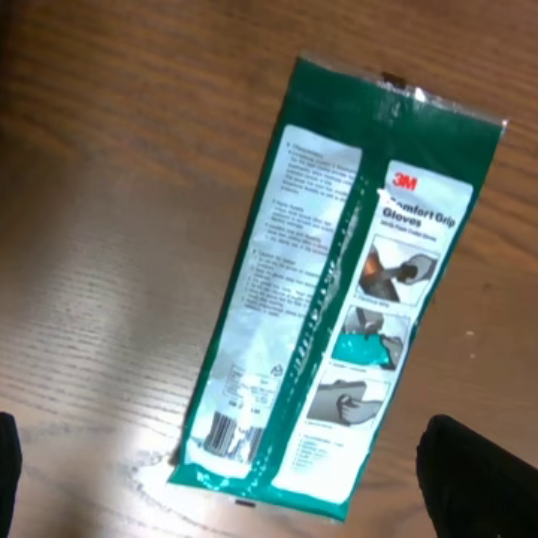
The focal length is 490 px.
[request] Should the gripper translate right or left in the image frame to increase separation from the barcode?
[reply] Left.
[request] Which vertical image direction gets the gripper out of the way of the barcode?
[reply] Up.
